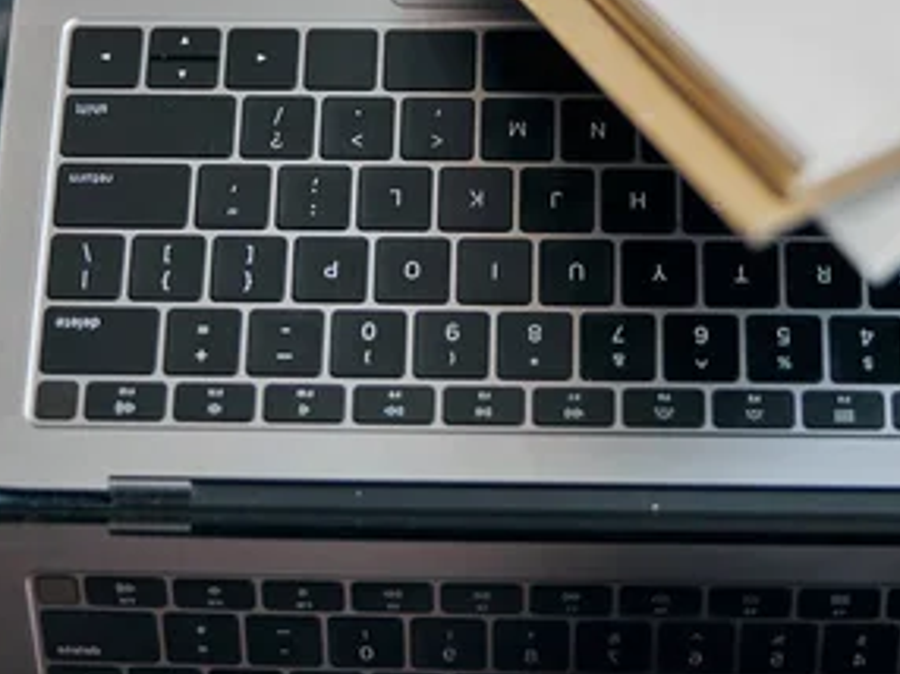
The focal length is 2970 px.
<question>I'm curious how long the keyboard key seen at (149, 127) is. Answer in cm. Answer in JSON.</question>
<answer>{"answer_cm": 3.9}</answer>
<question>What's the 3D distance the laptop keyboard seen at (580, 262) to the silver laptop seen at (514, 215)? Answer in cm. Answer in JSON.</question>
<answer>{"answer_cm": 1.9}</answer>
